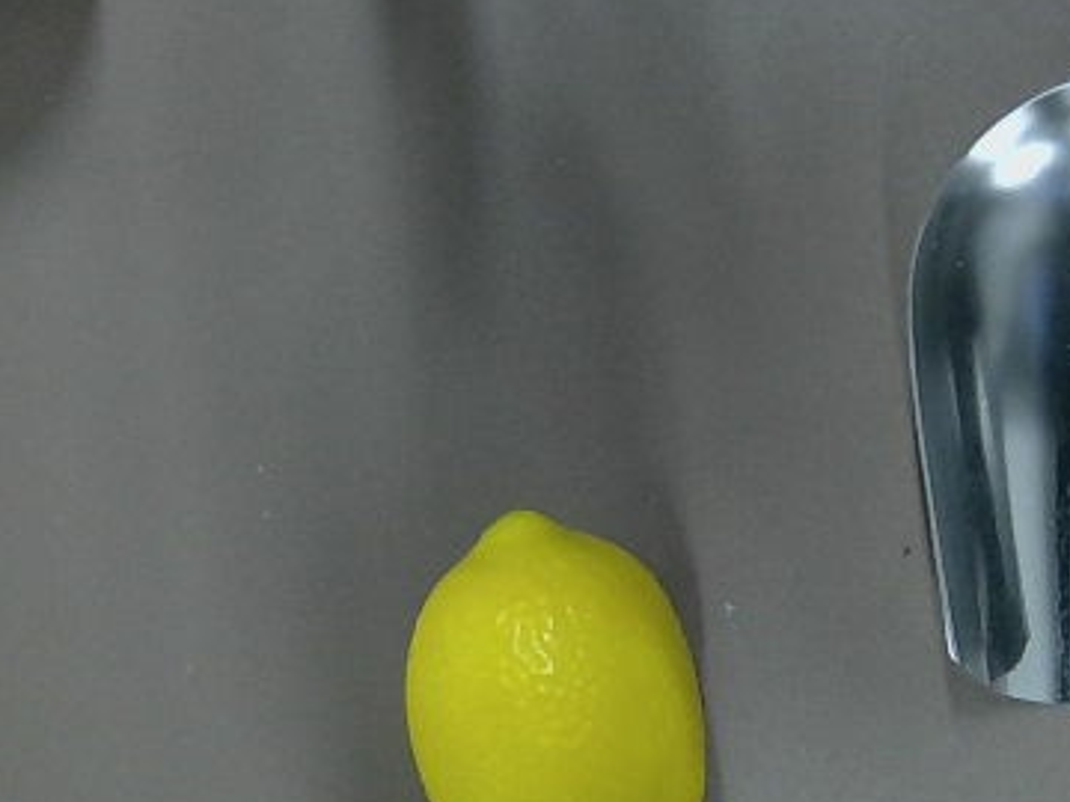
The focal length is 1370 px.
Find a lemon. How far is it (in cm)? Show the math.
Pixel: (557, 717)
Opposite edges: (408, 723), (702, 723)
Apparent size = 702 - 408 = 294 px
True size ≈ 6.4 cm
Distance = focal length * true size / apparent size = 1370 * 6.4 / 294 = 29.8 cm
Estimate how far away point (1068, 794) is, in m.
0.332
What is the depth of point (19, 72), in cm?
37.2
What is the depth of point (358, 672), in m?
0.354
